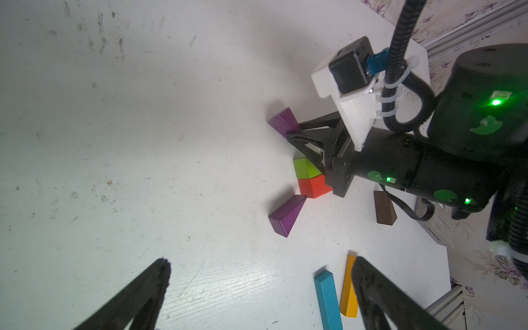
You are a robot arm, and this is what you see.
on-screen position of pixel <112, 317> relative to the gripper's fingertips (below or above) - below
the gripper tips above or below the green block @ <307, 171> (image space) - below
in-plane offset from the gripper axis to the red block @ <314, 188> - right: 80 mm, then down: 70 mm
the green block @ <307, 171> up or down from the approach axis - down
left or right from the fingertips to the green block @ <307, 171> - right
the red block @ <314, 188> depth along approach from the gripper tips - 169 mm
